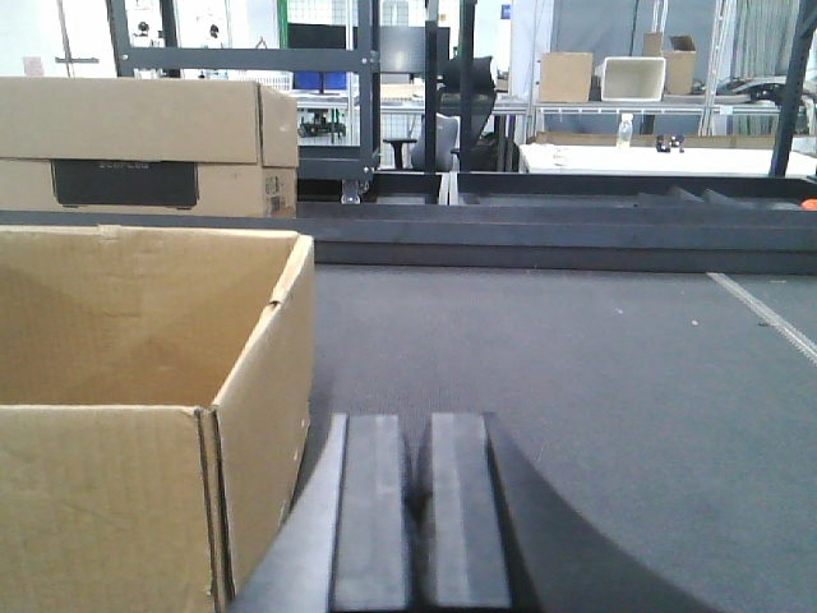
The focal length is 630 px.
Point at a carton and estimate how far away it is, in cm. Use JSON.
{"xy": [132, 146], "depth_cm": 101.9}
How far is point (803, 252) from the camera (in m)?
1.02
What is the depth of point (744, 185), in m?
1.89
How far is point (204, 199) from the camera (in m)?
1.07
